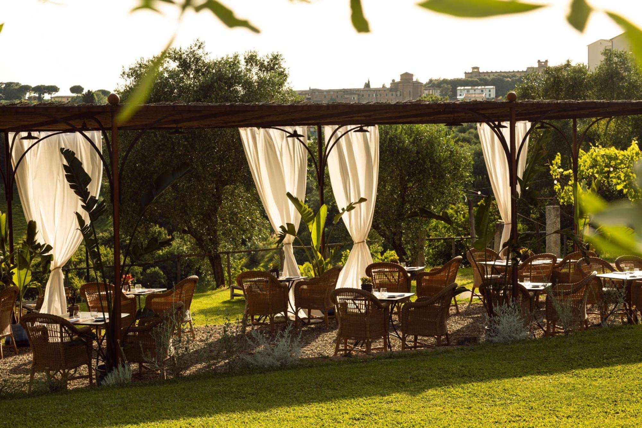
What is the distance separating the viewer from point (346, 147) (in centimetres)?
1092

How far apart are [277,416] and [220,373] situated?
1778mm

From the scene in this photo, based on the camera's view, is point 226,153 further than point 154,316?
Yes

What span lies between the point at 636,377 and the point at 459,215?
15.8 metres

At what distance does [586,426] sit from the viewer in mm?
4742

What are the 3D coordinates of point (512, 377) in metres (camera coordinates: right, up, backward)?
(1.69, -1.44, -5.96)

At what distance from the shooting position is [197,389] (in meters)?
5.98

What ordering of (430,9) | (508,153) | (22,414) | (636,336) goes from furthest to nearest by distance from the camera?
1. (508,153)
2. (636,336)
3. (22,414)
4. (430,9)

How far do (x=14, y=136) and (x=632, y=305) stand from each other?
890 cm

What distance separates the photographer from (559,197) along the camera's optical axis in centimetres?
1634

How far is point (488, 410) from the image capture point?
5094 millimetres

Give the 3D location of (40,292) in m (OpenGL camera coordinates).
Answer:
(-4.11, -1.16, -9.92)

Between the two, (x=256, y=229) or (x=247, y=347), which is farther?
(x=256, y=229)

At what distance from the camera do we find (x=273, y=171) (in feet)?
35.2

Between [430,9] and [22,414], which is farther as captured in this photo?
[22,414]

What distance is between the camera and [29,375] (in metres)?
7.69

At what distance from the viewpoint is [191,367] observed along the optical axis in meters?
7.57

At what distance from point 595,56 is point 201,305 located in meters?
20.7

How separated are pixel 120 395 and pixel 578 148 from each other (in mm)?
9259

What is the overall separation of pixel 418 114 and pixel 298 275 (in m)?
3.03

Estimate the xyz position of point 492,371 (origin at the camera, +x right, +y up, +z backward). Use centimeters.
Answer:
(158, -144, -621)

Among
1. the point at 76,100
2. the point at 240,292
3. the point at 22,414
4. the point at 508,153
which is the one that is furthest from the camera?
the point at 240,292

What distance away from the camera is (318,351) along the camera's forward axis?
27.3ft
